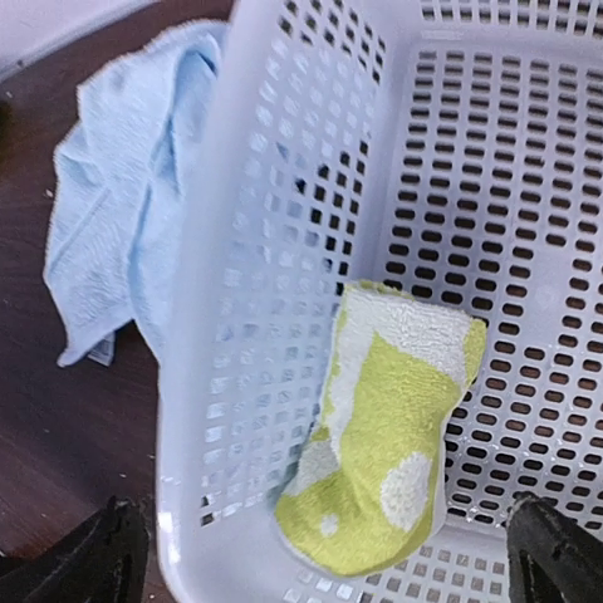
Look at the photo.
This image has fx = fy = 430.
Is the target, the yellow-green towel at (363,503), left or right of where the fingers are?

Going by the photo, right.

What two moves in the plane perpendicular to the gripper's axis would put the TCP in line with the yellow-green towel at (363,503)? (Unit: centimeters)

Move 1.7 cm right and 5.2 cm down.

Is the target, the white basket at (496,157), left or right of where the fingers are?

Going by the photo, right.

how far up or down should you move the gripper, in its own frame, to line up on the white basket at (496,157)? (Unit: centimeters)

It's 7.4 cm up in the gripper's frame.

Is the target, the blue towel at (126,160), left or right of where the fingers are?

Going by the photo, left.

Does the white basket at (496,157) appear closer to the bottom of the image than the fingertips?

No.

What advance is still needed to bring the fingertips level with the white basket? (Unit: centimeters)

14.8 cm or so.

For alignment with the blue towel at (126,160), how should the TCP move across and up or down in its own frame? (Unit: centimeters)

Shift 13.7 cm left and 6.9 cm up.

